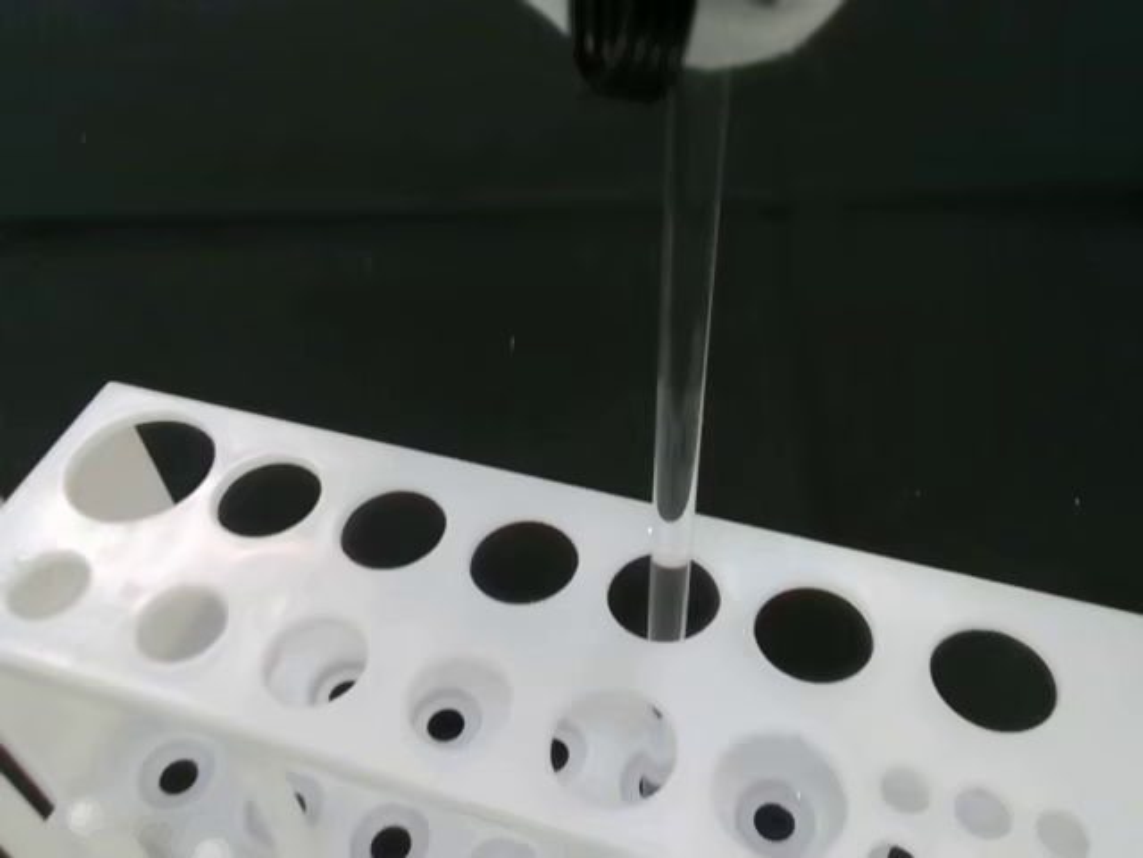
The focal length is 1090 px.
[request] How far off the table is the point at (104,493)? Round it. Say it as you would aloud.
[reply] eight centimetres
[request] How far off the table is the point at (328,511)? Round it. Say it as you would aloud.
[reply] nine centimetres
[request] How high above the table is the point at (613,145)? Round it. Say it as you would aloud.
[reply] zero centimetres
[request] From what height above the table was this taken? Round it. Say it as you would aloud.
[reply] twenty-seven centimetres
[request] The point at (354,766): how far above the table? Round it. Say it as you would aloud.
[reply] nine centimetres
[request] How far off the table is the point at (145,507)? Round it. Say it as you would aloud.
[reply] six centimetres
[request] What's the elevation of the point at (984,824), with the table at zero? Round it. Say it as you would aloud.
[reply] nine centimetres
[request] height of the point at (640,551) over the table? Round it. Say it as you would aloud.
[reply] nine centimetres
